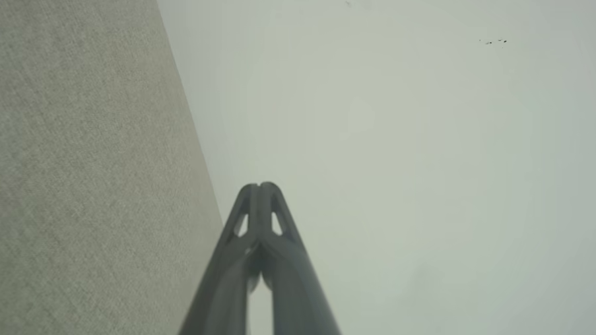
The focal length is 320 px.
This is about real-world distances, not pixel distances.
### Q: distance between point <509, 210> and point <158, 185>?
approximately 0.819 metres

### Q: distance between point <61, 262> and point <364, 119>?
approximately 0.581 metres

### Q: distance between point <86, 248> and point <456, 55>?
approximately 0.637 metres

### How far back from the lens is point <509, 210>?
approximately 0.805 metres

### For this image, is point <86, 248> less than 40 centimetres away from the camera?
yes

